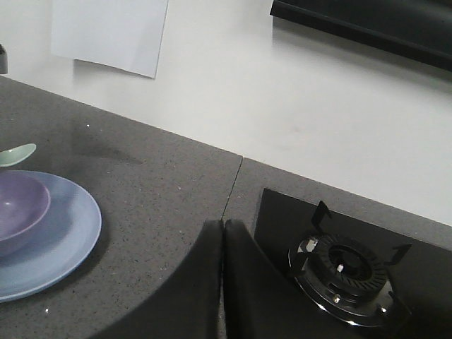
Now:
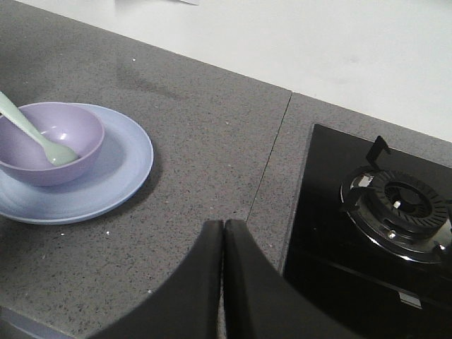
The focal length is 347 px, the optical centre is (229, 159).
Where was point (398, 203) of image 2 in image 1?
[341, 266]
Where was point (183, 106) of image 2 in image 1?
[135, 171]
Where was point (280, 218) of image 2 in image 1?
hidden
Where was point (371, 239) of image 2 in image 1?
[317, 304]
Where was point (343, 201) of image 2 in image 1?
[291, 265]
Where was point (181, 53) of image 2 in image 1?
[137, 119]
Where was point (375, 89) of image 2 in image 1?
[317, 156]
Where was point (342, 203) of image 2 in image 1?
[290, 267]
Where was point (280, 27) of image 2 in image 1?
[229, 99]
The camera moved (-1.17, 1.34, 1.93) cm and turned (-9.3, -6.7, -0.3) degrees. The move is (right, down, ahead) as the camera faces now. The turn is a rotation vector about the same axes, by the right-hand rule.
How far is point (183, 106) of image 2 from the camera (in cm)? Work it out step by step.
Match in image 1: (135, 171)
Lens distortion: small
Corrected for the turn = (135, 171) rotated by (9.3, 6.7, 0.3) degrees = (177, 114)
Parallax in y = 114 - 106 = 8 px, too small to triangulate
Depth ≈ 62.3 cm
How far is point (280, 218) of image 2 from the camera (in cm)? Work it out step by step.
Match in image 1: hidden, so can't triangulate
Depth ≈ 47.0 cm
